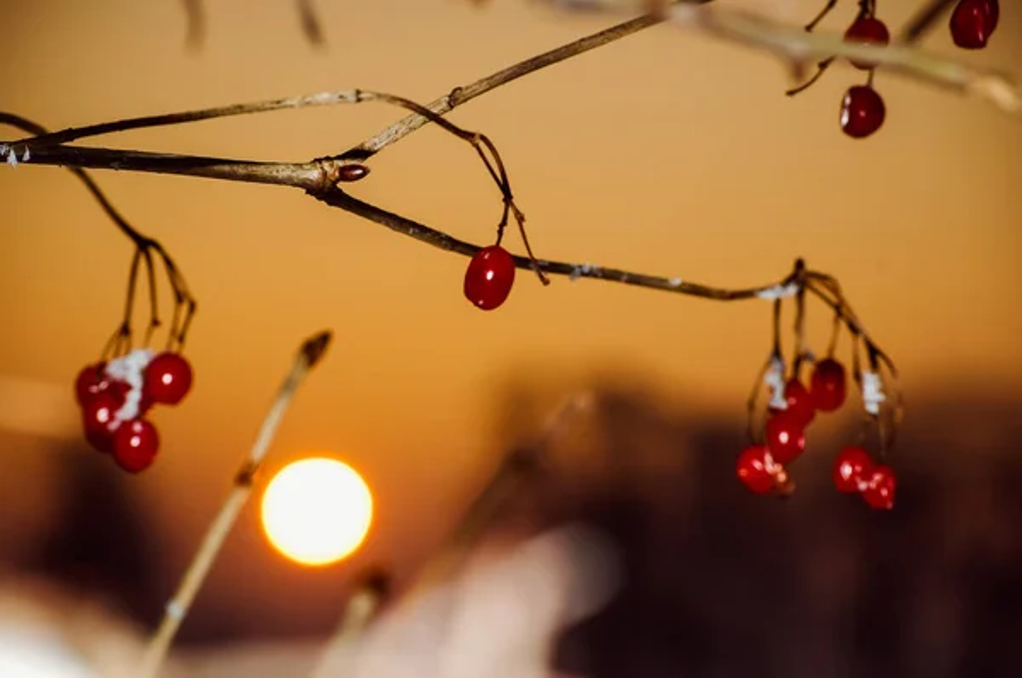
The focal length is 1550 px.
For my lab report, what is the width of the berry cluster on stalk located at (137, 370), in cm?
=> About 1.7 cm, judging by the image.
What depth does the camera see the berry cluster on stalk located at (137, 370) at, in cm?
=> Its depth is about 24.7 cm.
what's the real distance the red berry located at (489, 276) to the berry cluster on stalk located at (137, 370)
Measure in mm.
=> Looks like 66 mm.
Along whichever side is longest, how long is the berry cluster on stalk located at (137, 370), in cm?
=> It comes to about 3.6 cm.
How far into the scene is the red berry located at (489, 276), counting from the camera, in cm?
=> The camera is 21.5 cm from the red berry located at (489, 276).
